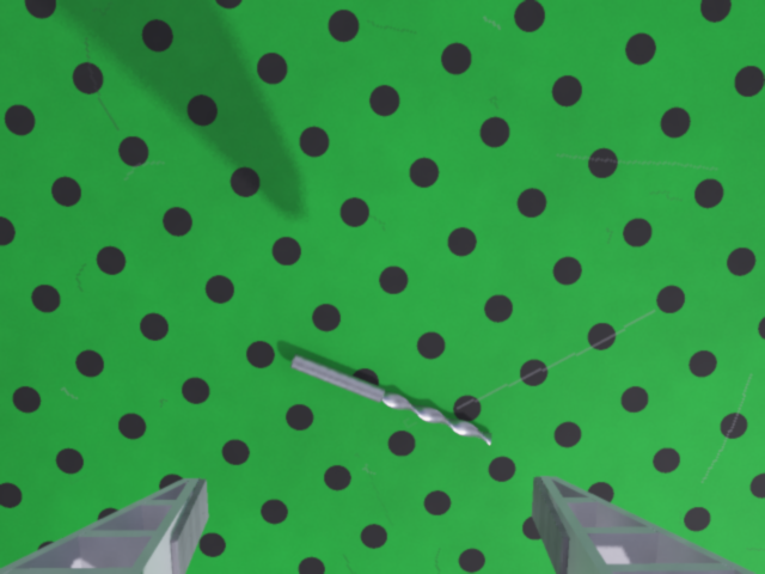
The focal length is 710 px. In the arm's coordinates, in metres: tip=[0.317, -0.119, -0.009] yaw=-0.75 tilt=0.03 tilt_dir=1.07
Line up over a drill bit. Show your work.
Drill bit: pixel (383, 396)
Where the gripper would land: (371, 408)
Error right in the image ≈ 0.004 m
Error up in the image ≈ 0.005 m
Image right, in the arm's axes = (cos(yaw), sin(yaw)) = (cos(-0.75), sin(-0.75)) = (0.732, -0.682)
Image up, in the arm's axes = (-sin(yaw), cos(yaw)) = (0.682, 0.732)
Move = error right × image right + error up × image up = 0.004 × (0.732, -0.682) + 0.005 × (0.682, 0.732) = (0.006, 0.001) m
New position = tip + move = (0.317, -0.119) + (0.006, 0.001) = (0.323, -0.118) m
Length of the move = √(0.006² + 0.001²) = 0.006 m
Lined up before moving (within 0.02 m)? 0.006 < 0.02, so yes
